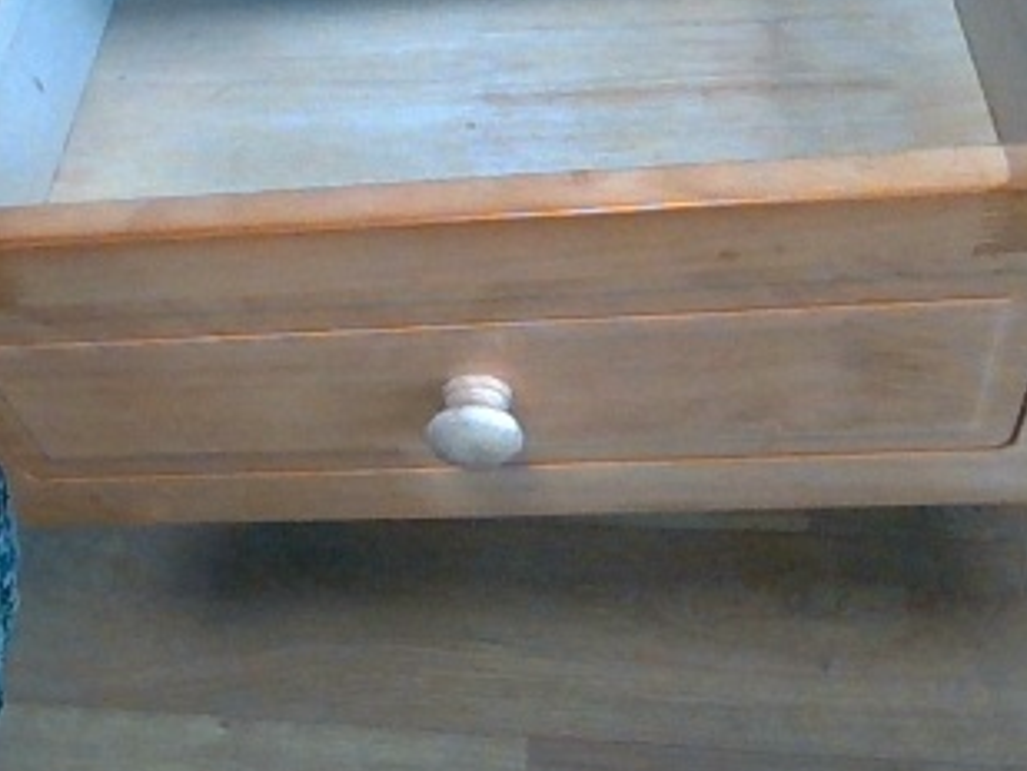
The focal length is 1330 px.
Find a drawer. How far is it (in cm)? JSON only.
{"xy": [523, 287], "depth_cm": 31.8}
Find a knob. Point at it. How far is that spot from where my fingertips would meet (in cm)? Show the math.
Where the fingertips would meet: pixel (529, 499), depth ≈ 10.0 cm
Knob: pixel (476, 433), depth ≈ 33.8 cm
Ahead = object depth - fingertip depth = 33.8 - 10.0 = 23.8 cm
Right of the fingertips ≈ 0.5 cm
Down from the fingertips ≈ 3.7 cm
Distance = sqrt(ahead^2 + right^2 + down^2) = sqrt(23.8^2 + 0.5^2 + 3.7^2) = 24.1 cm
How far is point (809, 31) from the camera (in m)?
0.479
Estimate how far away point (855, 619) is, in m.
0.629
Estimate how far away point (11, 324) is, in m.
0.344
